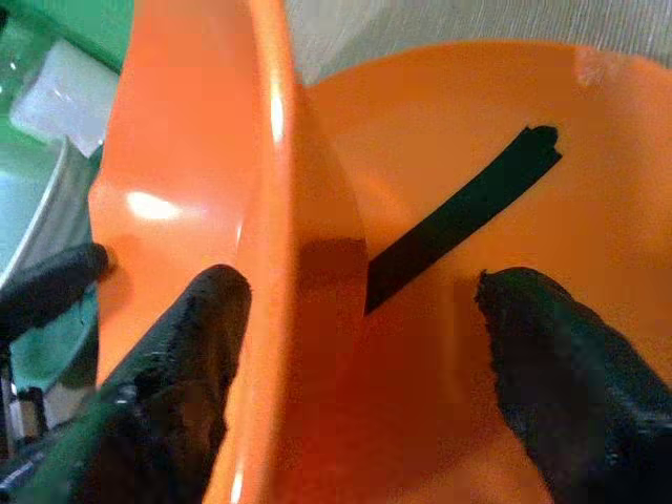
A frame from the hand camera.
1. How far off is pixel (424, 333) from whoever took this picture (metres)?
0.12 metres
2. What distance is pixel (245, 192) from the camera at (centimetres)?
20 centimetres
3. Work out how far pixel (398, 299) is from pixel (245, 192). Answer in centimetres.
10 centimetres
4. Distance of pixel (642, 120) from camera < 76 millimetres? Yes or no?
no
